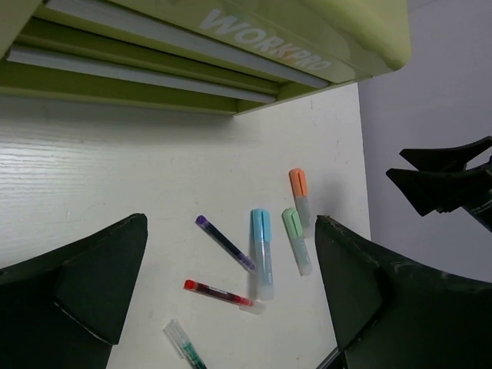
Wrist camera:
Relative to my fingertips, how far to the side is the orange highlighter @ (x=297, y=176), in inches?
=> Right by 3.8 inches.
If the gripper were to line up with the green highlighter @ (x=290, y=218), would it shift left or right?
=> Right.
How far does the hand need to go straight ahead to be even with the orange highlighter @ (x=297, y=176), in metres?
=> ~0.241 metres.
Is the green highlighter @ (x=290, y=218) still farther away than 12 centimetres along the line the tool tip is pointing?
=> Yes.
